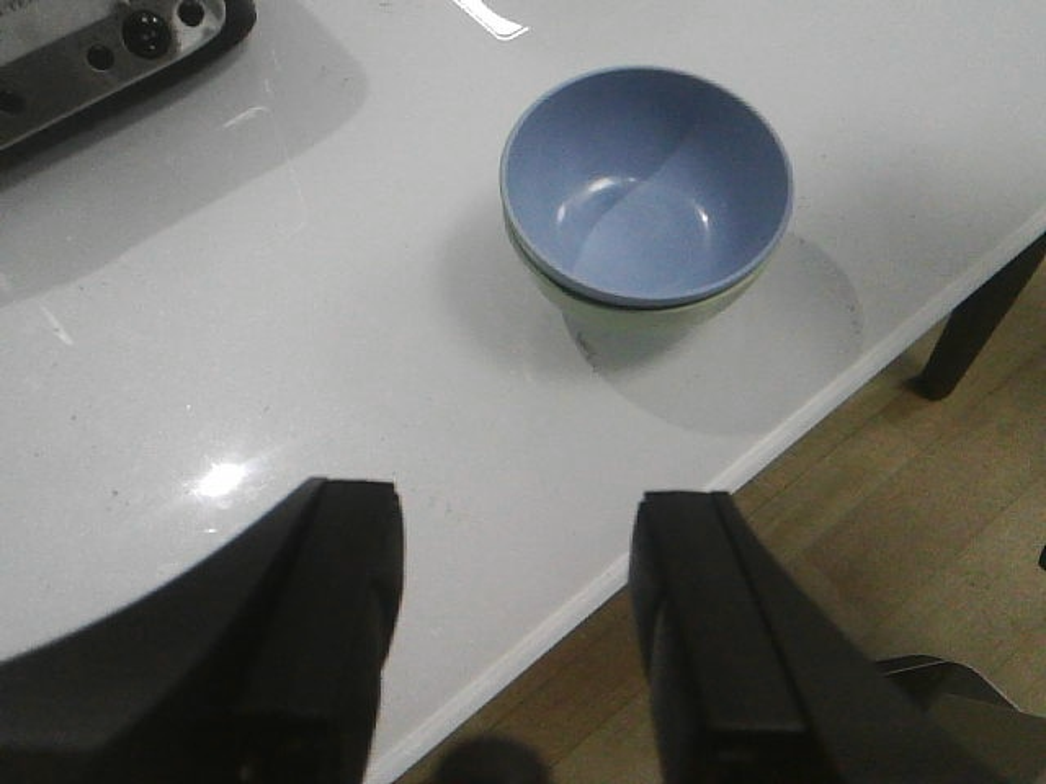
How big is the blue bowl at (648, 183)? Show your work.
Physical size ≈ 13.2 cm
Edge pixels: (500, 187), (791, 187)
Size in the image = 791 - 500 = 291 px
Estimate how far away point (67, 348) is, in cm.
42.5
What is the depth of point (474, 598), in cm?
34.5
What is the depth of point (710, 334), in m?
0.405
